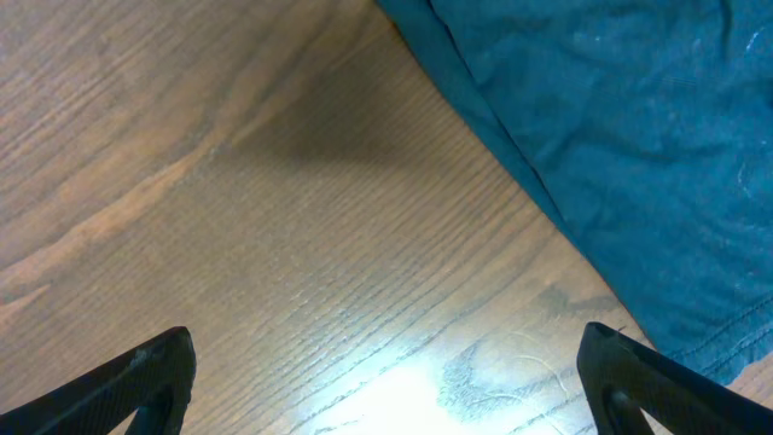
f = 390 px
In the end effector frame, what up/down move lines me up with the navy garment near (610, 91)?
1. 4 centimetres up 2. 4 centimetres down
1
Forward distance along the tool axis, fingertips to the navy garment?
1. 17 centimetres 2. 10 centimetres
1
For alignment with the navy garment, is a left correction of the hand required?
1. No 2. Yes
1
